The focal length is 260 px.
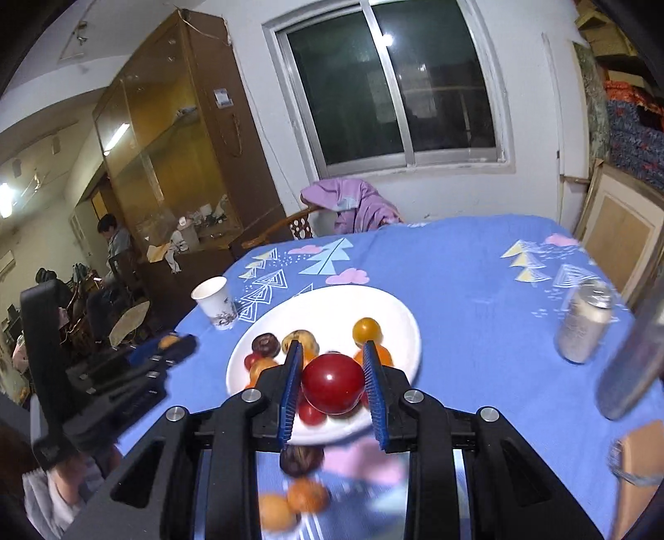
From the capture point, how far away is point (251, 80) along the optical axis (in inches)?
42.74

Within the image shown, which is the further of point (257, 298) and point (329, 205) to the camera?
point (329, 205)

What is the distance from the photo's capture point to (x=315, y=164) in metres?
1.456

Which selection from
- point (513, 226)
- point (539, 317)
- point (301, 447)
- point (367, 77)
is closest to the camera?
point (301, 447)

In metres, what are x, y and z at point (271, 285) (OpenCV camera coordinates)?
(-0.134, 0.006, 0.544)

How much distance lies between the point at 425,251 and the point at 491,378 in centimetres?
30.3

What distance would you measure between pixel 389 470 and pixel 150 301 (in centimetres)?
200.7

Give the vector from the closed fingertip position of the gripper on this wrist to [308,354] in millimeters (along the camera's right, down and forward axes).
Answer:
(-31, 48, 168)

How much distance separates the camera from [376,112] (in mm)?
1191

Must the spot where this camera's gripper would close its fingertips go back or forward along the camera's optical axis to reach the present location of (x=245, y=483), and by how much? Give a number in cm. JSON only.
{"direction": "back", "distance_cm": 8.3}

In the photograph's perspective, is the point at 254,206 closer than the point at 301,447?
No

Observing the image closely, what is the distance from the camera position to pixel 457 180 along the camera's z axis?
114.3 cm

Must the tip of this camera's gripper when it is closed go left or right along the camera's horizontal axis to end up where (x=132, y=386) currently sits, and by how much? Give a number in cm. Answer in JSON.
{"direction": "left", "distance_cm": 12.6}

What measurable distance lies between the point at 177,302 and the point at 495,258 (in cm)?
176.8

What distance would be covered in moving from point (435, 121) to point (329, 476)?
150.7cm

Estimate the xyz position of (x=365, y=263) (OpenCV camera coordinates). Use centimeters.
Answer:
(6.4, -3.8, 50.6)

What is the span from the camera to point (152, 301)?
1.585 meters

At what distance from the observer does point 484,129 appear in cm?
102.8

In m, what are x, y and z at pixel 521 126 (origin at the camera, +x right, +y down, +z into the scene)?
(0.945, -0.791, 0.840)

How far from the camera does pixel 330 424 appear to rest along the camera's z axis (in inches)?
9.66

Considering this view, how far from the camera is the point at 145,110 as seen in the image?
925mm

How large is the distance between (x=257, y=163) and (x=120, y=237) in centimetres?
142.7

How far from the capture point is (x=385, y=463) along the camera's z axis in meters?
0.202

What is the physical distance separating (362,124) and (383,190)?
1.399 feet

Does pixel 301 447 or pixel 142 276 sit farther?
pixel 142 276

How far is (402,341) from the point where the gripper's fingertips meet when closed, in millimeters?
192

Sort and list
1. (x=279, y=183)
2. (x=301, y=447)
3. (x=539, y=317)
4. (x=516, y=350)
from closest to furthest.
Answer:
(x=301, y=447), (x=516, y=350), (x=539, y=317), (x=279, y=183)
